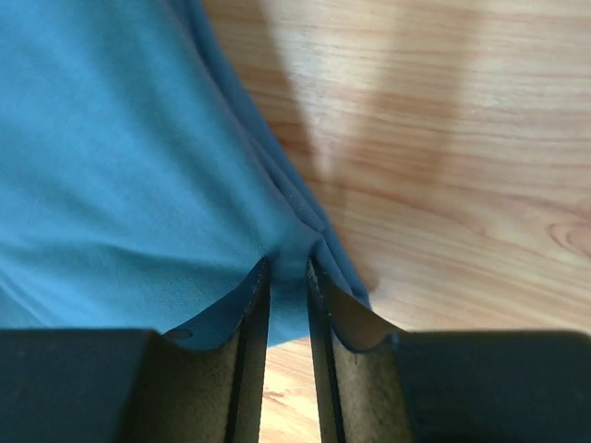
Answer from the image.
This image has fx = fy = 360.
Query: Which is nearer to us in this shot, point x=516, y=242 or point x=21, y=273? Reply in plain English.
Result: Point x=516, y=242 is closer to the camera.
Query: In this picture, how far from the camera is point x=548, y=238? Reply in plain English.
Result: Estimated at 117 mm.
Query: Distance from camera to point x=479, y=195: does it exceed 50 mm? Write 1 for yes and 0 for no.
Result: 1
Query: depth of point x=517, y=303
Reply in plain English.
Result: Somewhere near 133 mm.
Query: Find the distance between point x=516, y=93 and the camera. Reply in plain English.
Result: It's 99 mm away.
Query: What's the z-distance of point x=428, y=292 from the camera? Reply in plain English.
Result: 143 mm or so.
